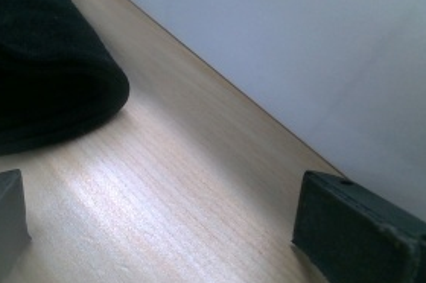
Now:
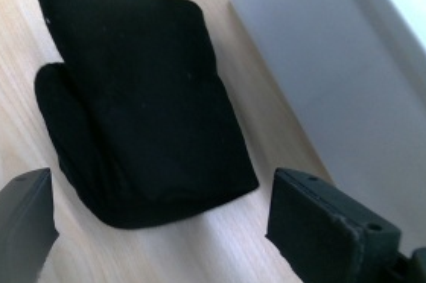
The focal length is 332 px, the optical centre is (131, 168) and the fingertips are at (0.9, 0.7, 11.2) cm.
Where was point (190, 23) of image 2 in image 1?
out of view
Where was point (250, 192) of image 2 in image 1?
[128, 104]
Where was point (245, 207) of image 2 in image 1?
[132, 127]
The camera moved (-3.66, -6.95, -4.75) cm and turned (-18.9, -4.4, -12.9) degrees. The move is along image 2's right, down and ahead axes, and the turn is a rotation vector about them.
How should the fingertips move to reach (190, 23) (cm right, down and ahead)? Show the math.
In image 1: out of view, so can't triangulate
Depth: about 14.2 cm
Right of the camera = (x - centre x) * depth / focal length = (190 - 131) * 14.2 / 332 = 2.5 cm
Down from the camera = (y - centre y) * depth / focal length = (23 - 168) * 14.2 / 332 = -6.2 cm
From the fingertips = (right, down, depth) - fingertips = (2.5, -6.2, 14.2) - (0.9, 0.7, 11.2) = (1.6, -6.9, 3.0) cm
Would closing now pinch that exact spot? no
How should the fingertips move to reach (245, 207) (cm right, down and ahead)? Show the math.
In image 1: (132, 127)
Lens distortion: small
With the camera's turn undone = (132, 127) rotated by (18.9, 4.4, 12.9) degrees = (182, 12)
Disparity in y = 12 - 207 = -195 px
Pixels from centre = 12 - 168 = -156 px
Depth = (focal length * move down - pixels from centre * move ahead) / disparity = (332 * (-6.95) - (-156) * (-4.75)) / (-195) = (-2307.4 - 741) / (-195) = -3048.4 / (-195) = 15.6 cm
Right of the camera = (x - centre x) * depth / focal length = (245 - 131) * 15.6 / 332 = 5.4 cm
Down from the camera = (y - centre y) * depth / focal length = (207 - 168) * 15.6 / 332 = 1.8 cm
From the fingertips = (right, down, depth) - fingertips = (5.4, 1.8, 15.6) - (0.9, 0.7, 11.2) = (4.5, 1.1, 4.4) cm
Would closing now pinch that exact spot? no
